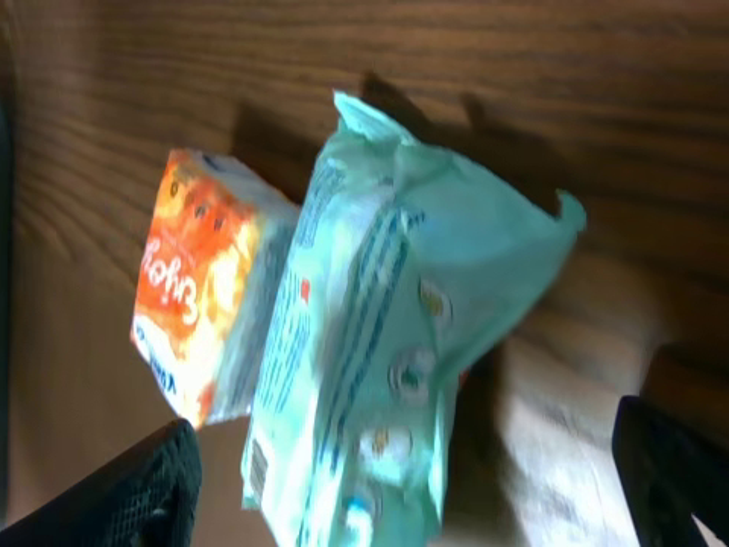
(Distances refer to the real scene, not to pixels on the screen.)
A straight line from pixel [154, 38] to pixel [409, 450] would be 191 mm long.
Between pixel [72, 34] and pixel [26, 394], the distance is 222 mm.
In this image, the depth of pixel [40, 167] is roughly 284 mm.
The camera sees pixel [154, 38] at a depth of 203 mm.
By my estimate, pixel [72, 34] is 248 mm from the camera.
Comparing pixel [26, 394] with pixel [409, 450], the object at greater depth is pixel [26, 394].
